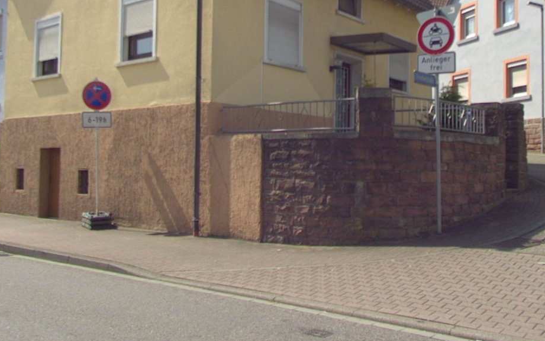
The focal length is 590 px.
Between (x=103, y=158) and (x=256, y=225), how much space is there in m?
4.45

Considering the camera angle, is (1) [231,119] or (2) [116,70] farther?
(2) [116,70]

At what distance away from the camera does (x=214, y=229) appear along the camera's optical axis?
34.3 ft

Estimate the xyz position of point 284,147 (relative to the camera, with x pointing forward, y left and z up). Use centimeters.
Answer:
(944, -20, 36)

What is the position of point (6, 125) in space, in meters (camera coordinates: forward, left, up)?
(15.70, 6.96, 1.15)

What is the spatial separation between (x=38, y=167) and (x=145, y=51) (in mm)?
4313

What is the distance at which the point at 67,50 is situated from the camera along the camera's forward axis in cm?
1374

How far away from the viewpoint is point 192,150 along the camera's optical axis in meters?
10.8

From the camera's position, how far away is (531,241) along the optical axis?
8384 millimetres

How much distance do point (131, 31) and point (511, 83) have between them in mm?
15964

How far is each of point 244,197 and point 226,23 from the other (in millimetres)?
3170

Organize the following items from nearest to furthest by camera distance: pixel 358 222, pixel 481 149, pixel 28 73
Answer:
pixel 358 222, pixel 481 149, pixel 28 73

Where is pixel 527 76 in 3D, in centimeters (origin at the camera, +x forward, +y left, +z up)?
(2167, -958, 342)

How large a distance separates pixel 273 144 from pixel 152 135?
307 centimetres

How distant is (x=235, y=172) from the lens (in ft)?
33.1

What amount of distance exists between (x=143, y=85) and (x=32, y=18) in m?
5.09

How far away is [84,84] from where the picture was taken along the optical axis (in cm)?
1326

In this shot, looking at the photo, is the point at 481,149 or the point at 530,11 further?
the point at 530,11

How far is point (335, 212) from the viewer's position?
886cm

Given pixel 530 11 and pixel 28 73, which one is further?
pixel 530 11

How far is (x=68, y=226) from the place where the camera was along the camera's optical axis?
43.0 feet

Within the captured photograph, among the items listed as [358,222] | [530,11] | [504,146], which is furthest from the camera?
[530,11]

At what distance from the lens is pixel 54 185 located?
14.6 meters
